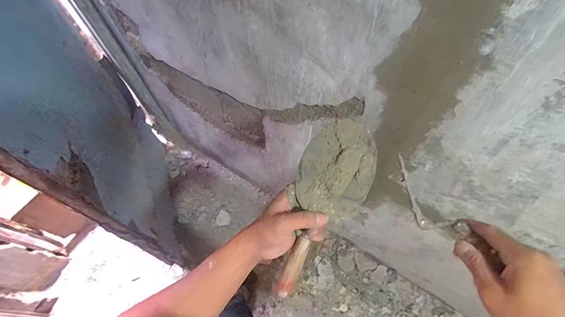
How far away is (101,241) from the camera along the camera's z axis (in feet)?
4.913

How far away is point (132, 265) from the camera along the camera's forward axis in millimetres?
1532

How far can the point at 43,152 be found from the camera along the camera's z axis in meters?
0.566

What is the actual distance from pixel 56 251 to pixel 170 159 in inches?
27.05

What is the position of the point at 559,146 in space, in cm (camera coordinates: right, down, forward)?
(42.6, -1.8, 44.4)

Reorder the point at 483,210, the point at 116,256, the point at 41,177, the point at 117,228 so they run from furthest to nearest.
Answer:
the point at 116,256
the point at 117,228
the point at 483,210
the point at 41,177

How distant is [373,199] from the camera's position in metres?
0.939

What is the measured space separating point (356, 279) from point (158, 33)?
4.201 ft

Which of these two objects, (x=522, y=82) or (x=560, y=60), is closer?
(x=560, y=60)

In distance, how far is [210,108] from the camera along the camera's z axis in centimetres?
115.8

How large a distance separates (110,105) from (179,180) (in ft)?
1.993

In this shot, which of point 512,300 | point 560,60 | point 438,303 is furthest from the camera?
point 438,303

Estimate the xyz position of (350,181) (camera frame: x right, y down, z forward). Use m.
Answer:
(0.100, 0.034, 0.423)

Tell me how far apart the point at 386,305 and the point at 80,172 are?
1282 mm

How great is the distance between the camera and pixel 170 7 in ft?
2.515

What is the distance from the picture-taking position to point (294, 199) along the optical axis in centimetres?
42.1

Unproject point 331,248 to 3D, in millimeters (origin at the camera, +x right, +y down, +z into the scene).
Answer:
(239, 438, 1407)

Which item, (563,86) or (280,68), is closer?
(563,86)

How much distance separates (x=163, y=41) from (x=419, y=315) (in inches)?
58.25

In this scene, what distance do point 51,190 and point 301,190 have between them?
0.536m

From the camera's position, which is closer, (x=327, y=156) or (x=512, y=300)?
(x=512, y=300)

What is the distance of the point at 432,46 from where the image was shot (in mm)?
440

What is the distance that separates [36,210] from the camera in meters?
1.275
